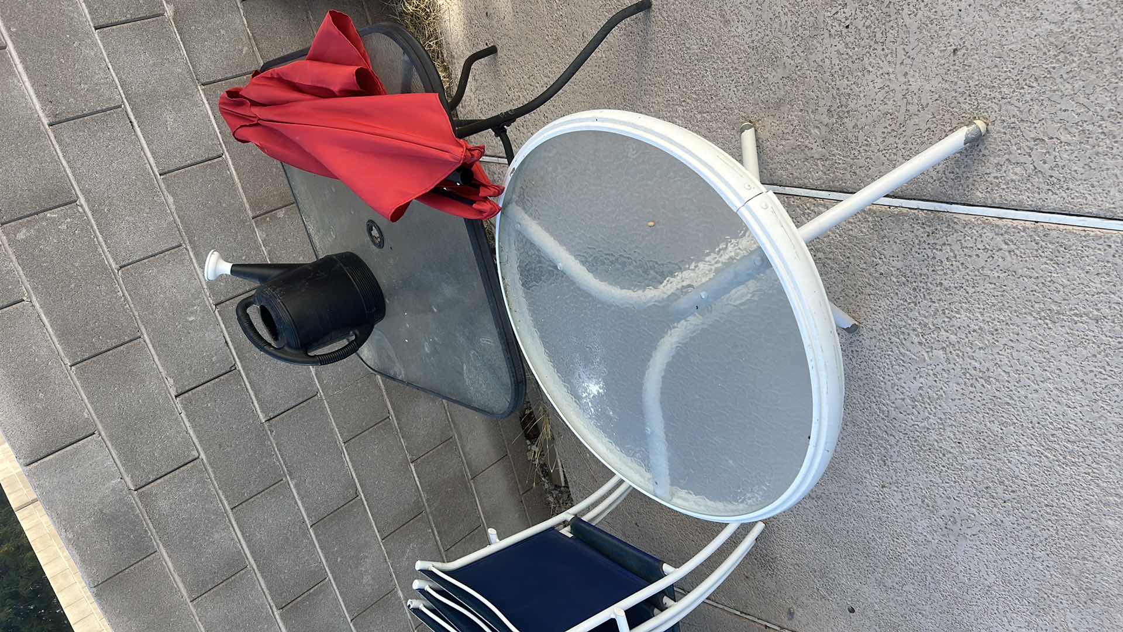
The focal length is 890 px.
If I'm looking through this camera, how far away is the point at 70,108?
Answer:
approx. 198.9 centimetres
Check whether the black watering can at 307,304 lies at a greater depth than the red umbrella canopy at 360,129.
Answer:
yes
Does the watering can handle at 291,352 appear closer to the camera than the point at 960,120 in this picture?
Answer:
no
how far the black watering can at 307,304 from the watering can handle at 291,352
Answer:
approx. 11.0 centimetres
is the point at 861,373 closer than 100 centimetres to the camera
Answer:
no
